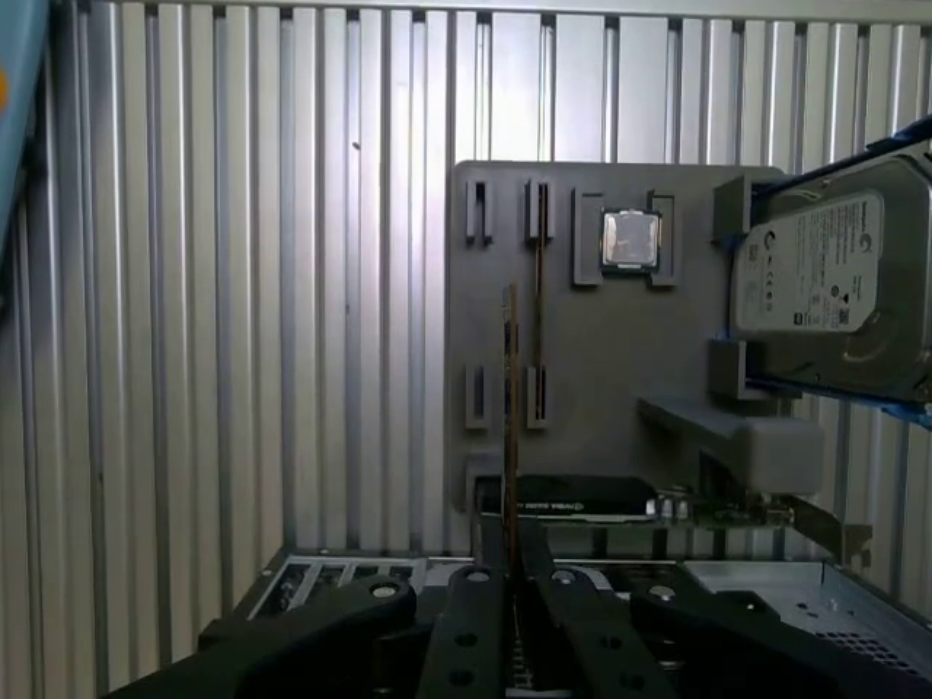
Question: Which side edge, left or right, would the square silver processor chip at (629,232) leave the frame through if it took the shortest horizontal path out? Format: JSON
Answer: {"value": "right"}

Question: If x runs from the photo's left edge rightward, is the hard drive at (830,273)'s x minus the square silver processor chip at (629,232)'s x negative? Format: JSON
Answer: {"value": "no"}

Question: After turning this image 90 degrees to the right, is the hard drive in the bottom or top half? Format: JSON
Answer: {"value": "bottom"}

